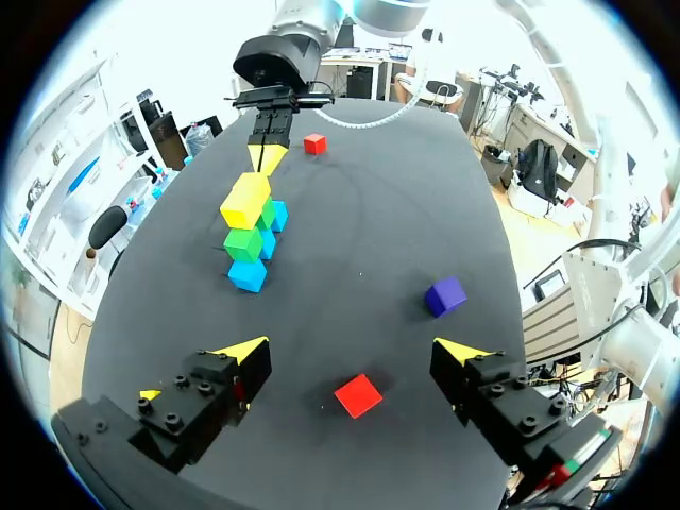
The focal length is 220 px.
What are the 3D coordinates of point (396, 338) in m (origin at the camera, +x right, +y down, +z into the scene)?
(0.048, 0.081, 0.218)

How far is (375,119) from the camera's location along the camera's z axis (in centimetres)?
49.8

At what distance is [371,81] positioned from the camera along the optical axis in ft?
5.796

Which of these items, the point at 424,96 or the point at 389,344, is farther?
the point at 424,96

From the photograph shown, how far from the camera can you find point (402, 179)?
1.171ft

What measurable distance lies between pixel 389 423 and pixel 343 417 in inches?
1.75

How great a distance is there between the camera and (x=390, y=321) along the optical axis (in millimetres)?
229

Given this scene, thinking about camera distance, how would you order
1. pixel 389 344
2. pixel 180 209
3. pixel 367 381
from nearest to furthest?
pixel 367 381 → pixel 389 344 → pixel 180 209

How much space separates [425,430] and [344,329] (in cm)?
13.8

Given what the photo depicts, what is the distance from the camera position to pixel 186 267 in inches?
10.17

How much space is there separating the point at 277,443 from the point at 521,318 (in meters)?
0.320

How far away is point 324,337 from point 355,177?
25.8 cm

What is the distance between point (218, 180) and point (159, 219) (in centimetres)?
14.5

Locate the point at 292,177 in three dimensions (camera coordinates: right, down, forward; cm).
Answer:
(-9.8, -14.0, 35.5)

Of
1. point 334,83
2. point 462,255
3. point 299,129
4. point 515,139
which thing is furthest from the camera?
point 334,83

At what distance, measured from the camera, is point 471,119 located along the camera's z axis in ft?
6.436

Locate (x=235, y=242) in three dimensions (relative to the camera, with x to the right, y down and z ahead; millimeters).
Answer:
(-118, -18, 208)

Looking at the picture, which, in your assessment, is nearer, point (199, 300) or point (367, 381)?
point (367, 381)

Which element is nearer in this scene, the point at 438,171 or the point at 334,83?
the point at 438,171

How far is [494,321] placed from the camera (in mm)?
224

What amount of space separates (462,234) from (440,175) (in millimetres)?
139

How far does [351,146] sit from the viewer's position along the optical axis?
414mm

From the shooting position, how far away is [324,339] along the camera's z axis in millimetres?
217
